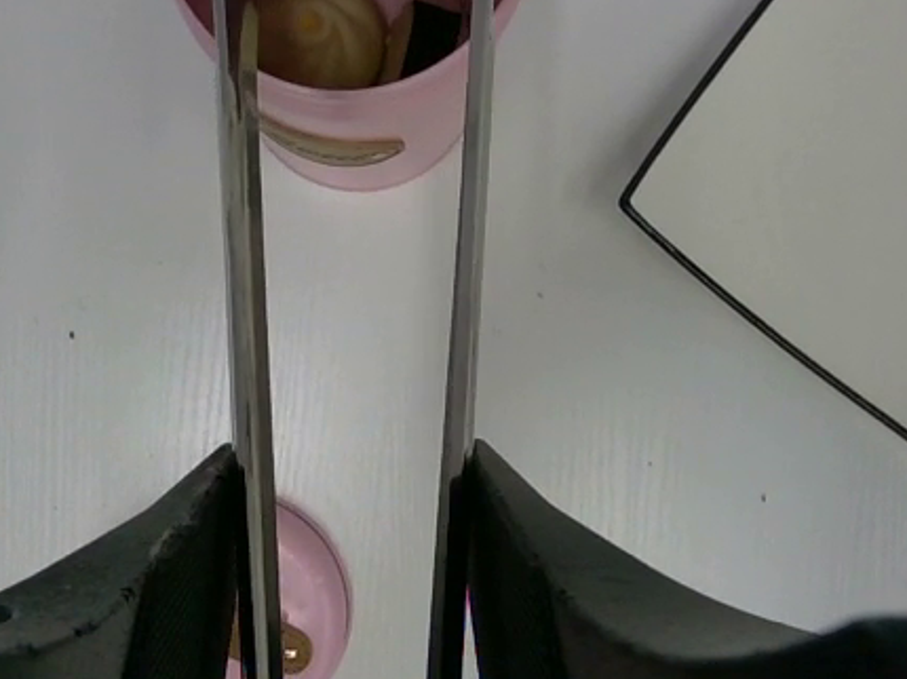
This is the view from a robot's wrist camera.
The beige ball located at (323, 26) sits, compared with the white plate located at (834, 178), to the left in the photo.
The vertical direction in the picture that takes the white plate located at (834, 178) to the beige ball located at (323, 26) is up.
